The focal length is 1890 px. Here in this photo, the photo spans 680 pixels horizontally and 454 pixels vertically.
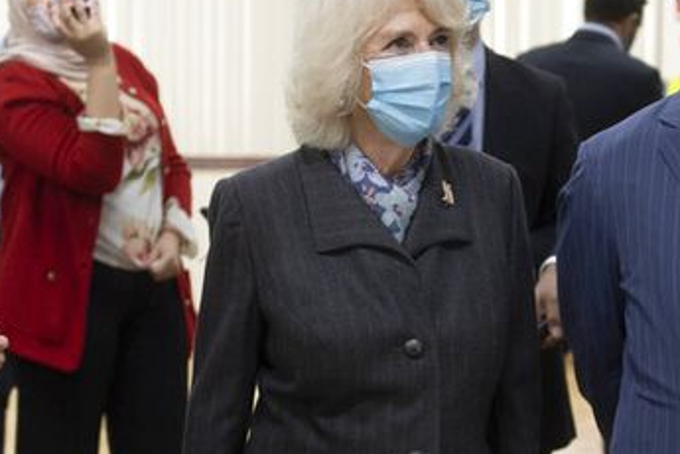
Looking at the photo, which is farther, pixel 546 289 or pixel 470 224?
pixel 546 289

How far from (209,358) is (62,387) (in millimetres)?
1899

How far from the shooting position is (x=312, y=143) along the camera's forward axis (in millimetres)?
2526

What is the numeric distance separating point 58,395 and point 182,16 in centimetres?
617

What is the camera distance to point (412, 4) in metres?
2.51

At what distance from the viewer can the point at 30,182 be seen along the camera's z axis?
4.27m

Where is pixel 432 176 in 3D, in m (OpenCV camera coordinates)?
(0.12, -0.07, 2.52)

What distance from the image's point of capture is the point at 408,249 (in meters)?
2.44

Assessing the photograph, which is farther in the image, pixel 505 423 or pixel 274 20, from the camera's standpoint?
pixel 274 20

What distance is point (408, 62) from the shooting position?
8.10ft

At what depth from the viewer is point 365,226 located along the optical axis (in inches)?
95.7

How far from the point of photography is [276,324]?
2.41 metres

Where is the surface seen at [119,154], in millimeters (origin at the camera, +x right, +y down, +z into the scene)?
(-484, -157, 4177)

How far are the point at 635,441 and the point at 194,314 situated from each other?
2.24 metres

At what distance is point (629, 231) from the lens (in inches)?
95.2

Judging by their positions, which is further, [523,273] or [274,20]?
[274,20]

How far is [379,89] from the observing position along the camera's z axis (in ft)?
8.07

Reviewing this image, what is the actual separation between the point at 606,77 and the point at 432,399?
3928 mm

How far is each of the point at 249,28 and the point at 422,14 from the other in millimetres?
7844

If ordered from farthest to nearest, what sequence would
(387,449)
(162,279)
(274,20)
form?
(274,20)
(162,279)
(387,449)

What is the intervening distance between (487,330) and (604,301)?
0.18 meters

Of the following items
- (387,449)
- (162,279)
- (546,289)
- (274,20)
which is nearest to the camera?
(387,449)

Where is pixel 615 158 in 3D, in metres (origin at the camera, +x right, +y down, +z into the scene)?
(0.36, -0.09, 2.46)
